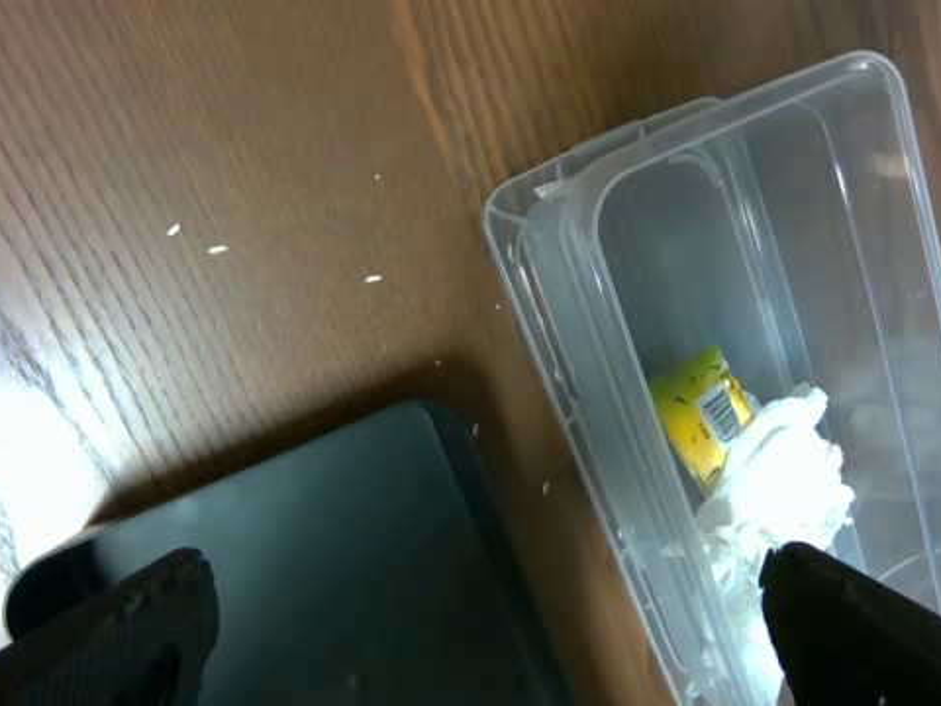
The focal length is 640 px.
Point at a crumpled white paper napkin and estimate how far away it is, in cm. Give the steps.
Pixel: (775, 493)
Edges: (727, 626), (827, 394)
Size in pixels = √((827 - 727)² + (626 - 394)²) = 253 px
Physical size ≈ 12.6 cm
Distance = focal length · physical size / size in pixels = 640 · 12.6 / 253 = 31.9 cm
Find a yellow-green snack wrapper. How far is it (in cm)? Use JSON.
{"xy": [700, 410], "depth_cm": 31.0}
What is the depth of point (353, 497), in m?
0.301
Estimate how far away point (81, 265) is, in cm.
25.8
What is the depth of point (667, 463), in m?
0.226
